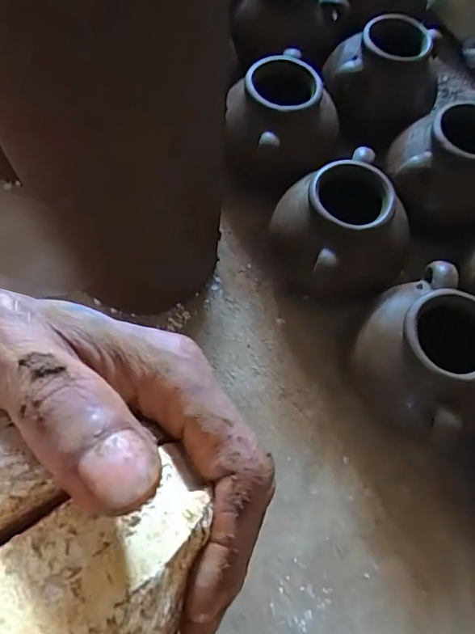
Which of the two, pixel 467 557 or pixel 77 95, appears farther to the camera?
pixel 467 557

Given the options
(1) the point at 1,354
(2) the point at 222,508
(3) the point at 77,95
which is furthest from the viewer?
(3) the point at 77,95

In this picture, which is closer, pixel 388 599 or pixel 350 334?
pixel 388 599

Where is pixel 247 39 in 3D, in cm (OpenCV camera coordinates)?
(2.5, -69.8, 114.8)

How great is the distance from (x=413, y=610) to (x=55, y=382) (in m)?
0.87

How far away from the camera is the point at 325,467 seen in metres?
0.85

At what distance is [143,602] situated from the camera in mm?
111

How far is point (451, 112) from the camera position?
2.943 ft

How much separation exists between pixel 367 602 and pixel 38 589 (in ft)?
2.72

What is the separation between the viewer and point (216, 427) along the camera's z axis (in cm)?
14.3

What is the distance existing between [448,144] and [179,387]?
3.100ft

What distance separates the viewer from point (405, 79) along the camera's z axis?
1.02 meters

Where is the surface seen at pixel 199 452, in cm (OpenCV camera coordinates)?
(-1.2, 4.2, 14.3)

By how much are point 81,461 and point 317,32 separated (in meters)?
1.24

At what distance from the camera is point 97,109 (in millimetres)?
553

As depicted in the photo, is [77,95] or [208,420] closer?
[208,420]

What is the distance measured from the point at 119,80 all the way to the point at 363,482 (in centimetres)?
75.2

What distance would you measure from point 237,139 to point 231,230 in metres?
0.19

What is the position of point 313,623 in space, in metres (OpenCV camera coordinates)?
(0.125, 0.502, 0.749)

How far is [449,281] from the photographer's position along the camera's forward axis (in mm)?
805

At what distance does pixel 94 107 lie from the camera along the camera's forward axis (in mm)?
550

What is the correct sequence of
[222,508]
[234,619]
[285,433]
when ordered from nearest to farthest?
[222,508], [234,619], [285,433]

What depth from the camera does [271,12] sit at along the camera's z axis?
3.516 feet
